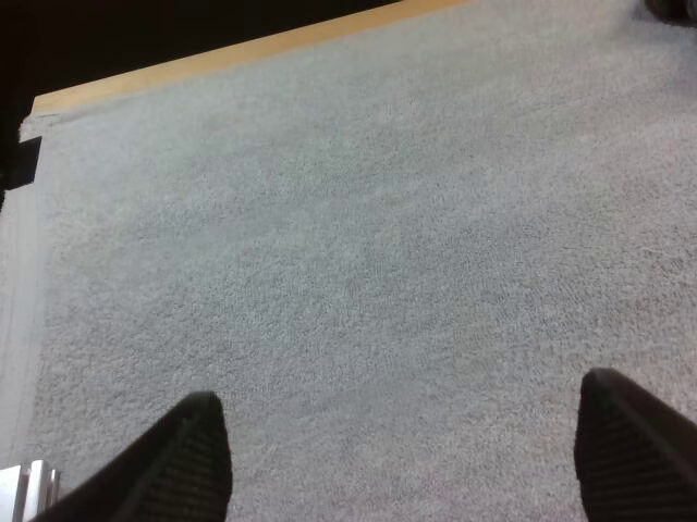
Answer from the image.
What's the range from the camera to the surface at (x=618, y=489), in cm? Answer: 8.9 centimetres
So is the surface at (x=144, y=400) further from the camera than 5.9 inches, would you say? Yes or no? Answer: yes
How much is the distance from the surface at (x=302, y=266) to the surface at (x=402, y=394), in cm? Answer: 10.7 centimetres
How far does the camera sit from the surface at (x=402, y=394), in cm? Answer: 31.4 centimetres
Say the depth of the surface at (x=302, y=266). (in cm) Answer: 38.3 centimetres
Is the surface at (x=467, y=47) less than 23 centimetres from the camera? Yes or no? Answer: no
